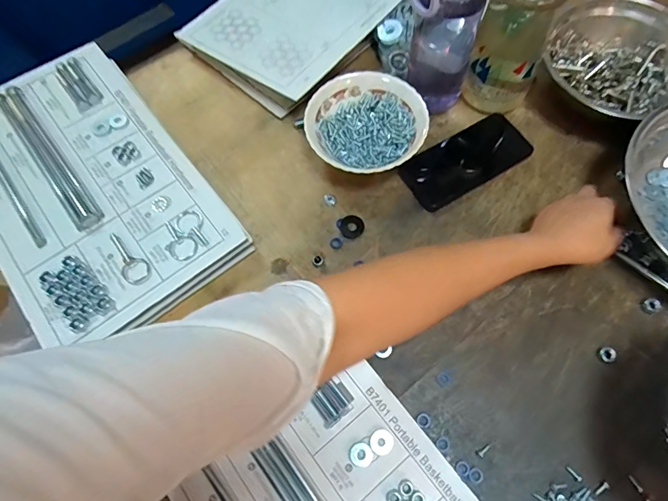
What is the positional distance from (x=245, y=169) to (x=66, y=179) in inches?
8.19

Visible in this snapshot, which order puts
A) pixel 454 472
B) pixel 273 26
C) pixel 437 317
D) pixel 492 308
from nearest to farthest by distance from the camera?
pixel 437 317 < pixel 454 472 < pixel 492 308 < pixel 273 26

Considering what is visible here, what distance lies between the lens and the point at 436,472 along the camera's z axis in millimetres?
392

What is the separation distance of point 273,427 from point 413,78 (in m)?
0.457

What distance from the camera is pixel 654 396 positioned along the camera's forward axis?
405 mm

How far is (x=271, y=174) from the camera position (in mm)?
540

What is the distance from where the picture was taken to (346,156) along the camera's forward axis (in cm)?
51.4

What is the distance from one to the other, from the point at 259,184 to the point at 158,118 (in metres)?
0.172

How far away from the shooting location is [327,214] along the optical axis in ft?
1.688

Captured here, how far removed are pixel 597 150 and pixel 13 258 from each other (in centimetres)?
71.5

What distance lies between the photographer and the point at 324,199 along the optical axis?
1.700 feet

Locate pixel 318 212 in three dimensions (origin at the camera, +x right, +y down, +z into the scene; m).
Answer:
(-0.017, -0.048, 0.515)

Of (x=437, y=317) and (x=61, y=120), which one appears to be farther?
(x=61, y=120)

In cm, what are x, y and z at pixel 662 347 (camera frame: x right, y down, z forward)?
(35.8, 10.6, 42.1)

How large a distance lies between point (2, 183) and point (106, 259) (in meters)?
0.171

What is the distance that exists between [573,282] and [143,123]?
0.567 meters

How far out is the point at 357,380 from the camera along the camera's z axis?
1.407ft

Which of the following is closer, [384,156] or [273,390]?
[273,390]

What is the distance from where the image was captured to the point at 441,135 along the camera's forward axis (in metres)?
0.542

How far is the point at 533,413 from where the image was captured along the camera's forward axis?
0.410 m

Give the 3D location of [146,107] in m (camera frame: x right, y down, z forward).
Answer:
(-0.249, -0.193, 0.573)

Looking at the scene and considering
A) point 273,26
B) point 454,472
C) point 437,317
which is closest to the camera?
point 437,317

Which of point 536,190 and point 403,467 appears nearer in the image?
point 403,467
